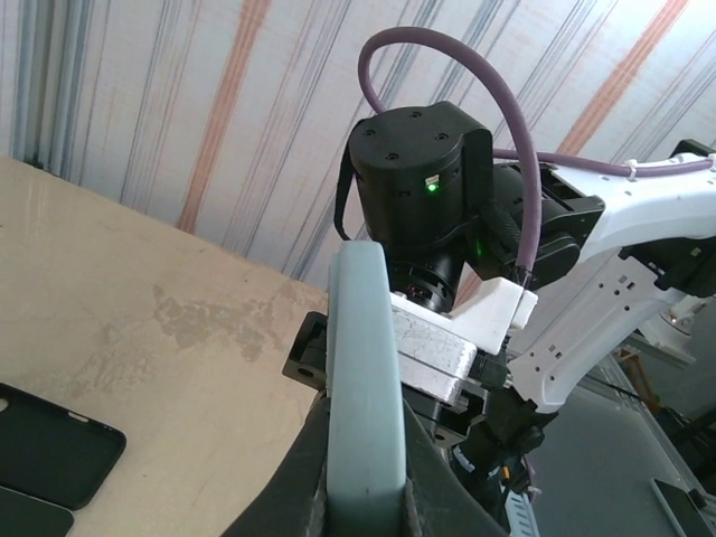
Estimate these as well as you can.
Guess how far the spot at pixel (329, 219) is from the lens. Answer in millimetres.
774 millimetres
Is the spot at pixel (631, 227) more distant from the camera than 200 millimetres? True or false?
True
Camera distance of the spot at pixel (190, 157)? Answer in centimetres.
72.8 centimetres
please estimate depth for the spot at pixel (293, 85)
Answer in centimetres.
66.7 centimetres
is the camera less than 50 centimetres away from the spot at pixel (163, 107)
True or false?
False
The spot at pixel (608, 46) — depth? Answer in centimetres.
62.4 centimetres
